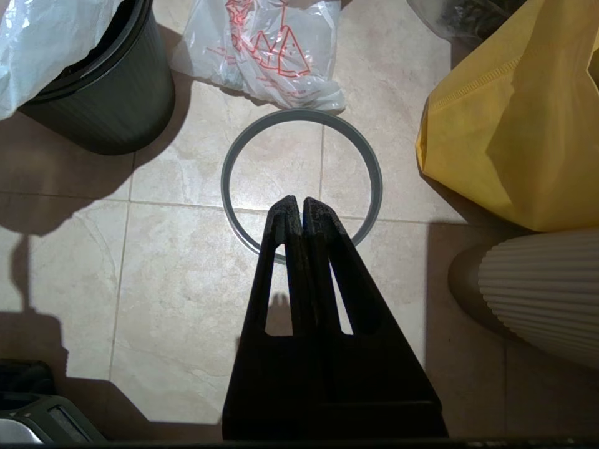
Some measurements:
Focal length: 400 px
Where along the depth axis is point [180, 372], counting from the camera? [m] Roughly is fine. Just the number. 0.60
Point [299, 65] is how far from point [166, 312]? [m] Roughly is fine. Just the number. 0.43
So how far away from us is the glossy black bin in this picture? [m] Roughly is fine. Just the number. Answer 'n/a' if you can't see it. 0.46
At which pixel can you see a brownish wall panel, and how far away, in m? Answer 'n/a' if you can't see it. n/a
